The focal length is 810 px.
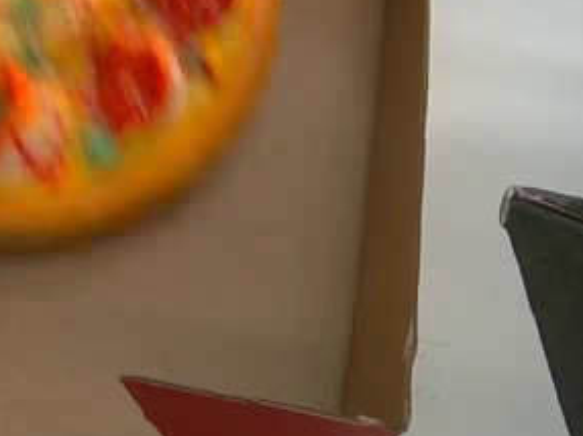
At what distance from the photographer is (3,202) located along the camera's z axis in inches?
8.28

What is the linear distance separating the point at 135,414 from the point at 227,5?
0.402 ft

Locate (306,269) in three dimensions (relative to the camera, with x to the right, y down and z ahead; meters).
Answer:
(0.004, 0.016, 0.251)

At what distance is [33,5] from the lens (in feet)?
0.741

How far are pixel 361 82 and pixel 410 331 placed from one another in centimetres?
12.6

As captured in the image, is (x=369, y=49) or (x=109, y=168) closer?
(x=109, y=168)

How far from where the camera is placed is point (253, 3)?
24.4 cm

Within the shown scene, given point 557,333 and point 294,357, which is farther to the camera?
point 294,357

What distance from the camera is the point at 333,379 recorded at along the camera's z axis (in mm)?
233

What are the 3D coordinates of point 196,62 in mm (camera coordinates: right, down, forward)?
(-28, -46, 236)

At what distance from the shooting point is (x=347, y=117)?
288mm

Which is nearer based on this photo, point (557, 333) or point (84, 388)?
point (557, 333)

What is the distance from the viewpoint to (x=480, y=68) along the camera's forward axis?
12.38 inches

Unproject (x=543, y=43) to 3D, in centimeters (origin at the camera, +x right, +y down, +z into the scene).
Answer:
(9.8, -6.9, 32.9)

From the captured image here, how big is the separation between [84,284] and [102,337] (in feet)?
0.058

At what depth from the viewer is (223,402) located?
182 millimetres

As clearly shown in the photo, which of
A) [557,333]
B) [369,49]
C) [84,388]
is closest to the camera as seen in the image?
[557,333]

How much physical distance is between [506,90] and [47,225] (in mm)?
181

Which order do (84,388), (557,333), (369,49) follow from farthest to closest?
1. (369,49)
2. (84,388)
3. (557,333)

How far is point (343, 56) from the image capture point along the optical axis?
0.304 metres

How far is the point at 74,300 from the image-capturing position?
22.8 centimetres

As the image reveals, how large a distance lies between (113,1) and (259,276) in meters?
0.094
